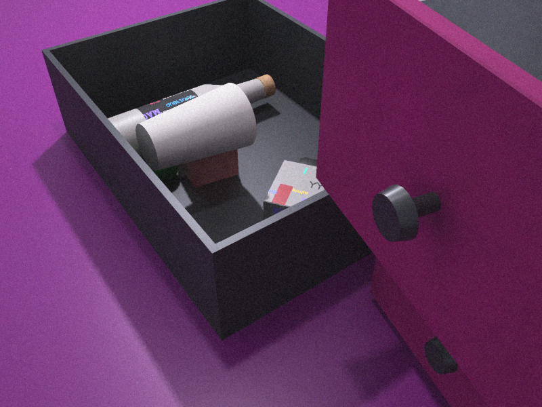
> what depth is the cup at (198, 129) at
About 57.1cm.
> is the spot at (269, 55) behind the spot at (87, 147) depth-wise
Yes.
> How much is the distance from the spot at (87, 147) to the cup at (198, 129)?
About 17.9cm.
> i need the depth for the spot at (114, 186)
About 63.4cm.
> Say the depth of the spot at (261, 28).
About 79.4cm.
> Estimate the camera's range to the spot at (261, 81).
About 75.4cm.
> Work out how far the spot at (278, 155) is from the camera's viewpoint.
About 70.6cm.
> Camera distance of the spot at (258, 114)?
About 77.3cm.
